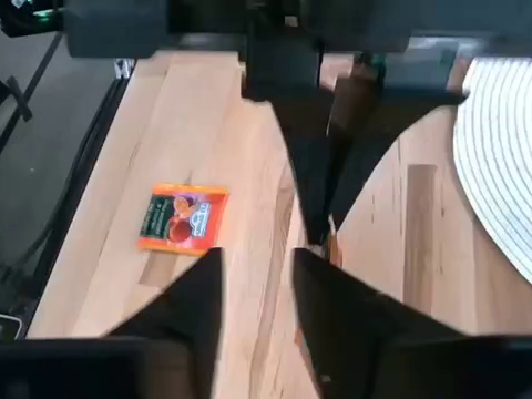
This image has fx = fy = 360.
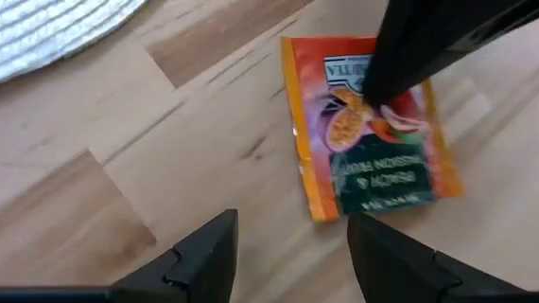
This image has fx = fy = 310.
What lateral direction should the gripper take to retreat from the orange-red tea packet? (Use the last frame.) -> Left
